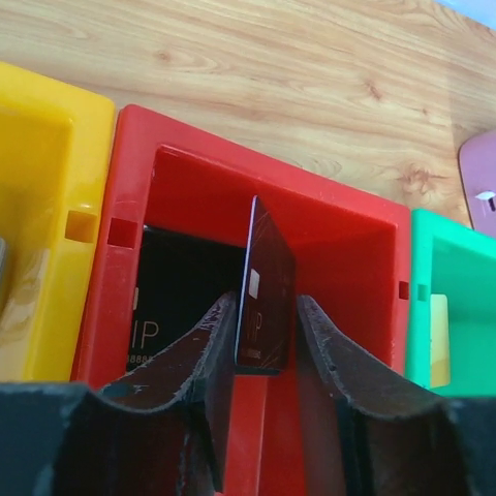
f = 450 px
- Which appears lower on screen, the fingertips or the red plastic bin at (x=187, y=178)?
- the fingertips
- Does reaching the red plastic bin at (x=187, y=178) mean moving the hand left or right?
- left
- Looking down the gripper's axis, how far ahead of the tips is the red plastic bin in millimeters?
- 23 mm
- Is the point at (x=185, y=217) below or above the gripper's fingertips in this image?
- above
